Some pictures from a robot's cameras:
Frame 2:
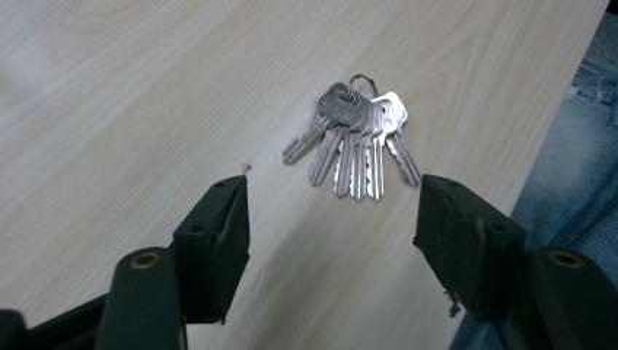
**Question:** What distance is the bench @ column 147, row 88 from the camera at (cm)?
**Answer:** 16.9 cm.

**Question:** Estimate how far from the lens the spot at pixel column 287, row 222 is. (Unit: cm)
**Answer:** 14.7 cm.

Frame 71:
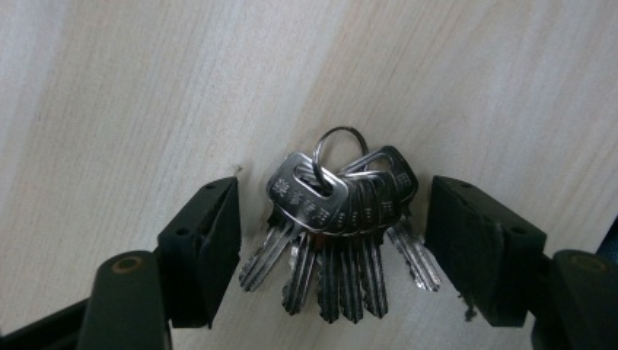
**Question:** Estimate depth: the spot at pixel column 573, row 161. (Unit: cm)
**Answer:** 10.4 cm.

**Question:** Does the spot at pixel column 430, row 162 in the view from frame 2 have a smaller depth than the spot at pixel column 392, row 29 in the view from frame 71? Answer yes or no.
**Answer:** No.

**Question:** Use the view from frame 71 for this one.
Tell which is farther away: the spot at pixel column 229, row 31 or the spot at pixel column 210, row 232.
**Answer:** The spot at pixel column 229, row 31.

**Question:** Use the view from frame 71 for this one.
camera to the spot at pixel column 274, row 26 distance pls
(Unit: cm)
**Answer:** 10.2 cm.

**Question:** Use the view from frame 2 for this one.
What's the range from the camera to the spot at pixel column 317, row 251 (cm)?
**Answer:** 14.2 cm.

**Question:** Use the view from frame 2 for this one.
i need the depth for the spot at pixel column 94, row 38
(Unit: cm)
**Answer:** 17.9 cm.

